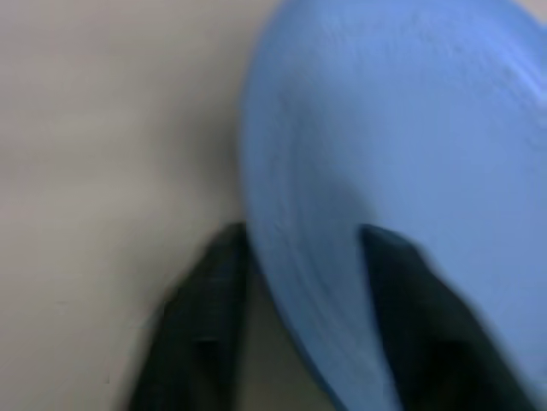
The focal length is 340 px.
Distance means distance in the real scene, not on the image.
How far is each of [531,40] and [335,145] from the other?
0.413 ft

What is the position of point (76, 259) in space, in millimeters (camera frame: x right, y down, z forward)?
(-51, 14, 87)

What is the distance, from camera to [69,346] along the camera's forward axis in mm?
81

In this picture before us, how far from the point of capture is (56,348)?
0.08 m

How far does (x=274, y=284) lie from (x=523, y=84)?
0.17 metres

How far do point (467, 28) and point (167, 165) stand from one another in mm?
160

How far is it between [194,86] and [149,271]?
0.06 m

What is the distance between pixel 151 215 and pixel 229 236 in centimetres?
2.3

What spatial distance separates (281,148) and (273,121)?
0.01 m

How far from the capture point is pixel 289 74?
0.12 metres

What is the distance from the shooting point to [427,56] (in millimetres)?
159

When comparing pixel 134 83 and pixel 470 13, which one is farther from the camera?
pixel 470 13

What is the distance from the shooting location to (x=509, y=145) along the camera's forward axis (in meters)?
0.17

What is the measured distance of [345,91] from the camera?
135 millimetres

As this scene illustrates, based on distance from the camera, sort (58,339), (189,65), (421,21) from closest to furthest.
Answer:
(58,339)
(189,65)
(421,21)

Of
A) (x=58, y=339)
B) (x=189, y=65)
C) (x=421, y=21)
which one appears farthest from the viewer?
(x=421, y=21)

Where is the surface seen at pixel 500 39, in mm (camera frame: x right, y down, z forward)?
(113, -84, 166)

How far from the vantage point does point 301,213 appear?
0.11 meters

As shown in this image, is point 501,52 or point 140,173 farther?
point 501,52

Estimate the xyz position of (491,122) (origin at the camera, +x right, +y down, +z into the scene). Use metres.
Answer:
(0.109, -0.043, 0.167)

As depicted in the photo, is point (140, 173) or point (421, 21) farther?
point (421, 21)

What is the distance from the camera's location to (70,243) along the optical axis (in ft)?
0.29

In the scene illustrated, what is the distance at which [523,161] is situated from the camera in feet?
0.55
